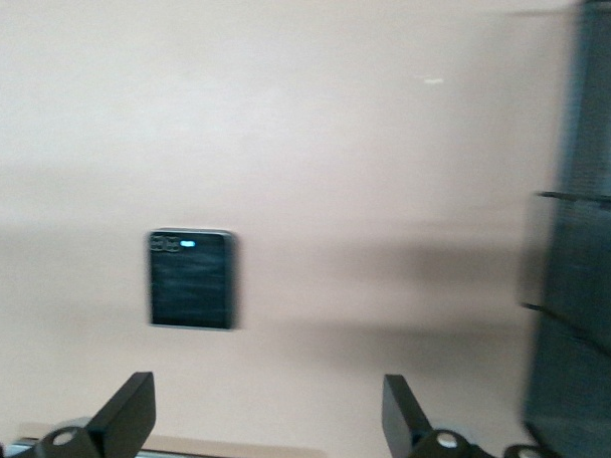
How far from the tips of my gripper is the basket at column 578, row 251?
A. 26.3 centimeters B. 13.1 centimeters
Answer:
A
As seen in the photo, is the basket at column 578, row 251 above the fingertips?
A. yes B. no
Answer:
A
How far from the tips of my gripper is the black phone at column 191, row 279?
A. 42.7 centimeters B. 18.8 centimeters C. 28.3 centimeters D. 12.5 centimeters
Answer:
B
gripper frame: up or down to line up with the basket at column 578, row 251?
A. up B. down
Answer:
A
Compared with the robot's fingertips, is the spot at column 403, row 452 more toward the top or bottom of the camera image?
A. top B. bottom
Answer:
B
